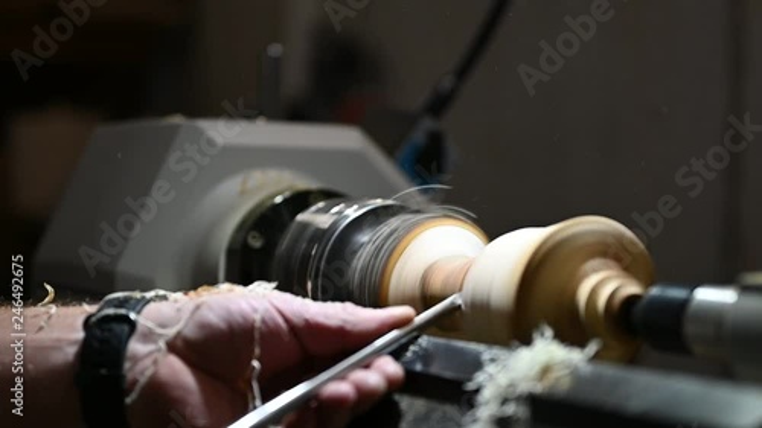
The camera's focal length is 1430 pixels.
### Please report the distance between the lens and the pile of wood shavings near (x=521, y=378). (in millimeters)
The pile of wood shavings near (x=521, y=378) is at a depth of 699 millimeters.

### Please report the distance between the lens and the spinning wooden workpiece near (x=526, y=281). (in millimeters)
The spinning wooden workpiece near (x=526, y=281) is at a depth of 767 millimeters.

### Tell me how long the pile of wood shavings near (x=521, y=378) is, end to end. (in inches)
Along its longest axis, the pile of wood shavings near (x=521, y=378) measures 2.9 inches.

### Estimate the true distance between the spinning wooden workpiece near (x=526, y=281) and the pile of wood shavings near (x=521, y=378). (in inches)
In the real scene, the spinning wooden workpiece near (x=526, y=281) and the pile of wood shavings near (x=521, y=378) are separated by 3.2 inches, point to point.

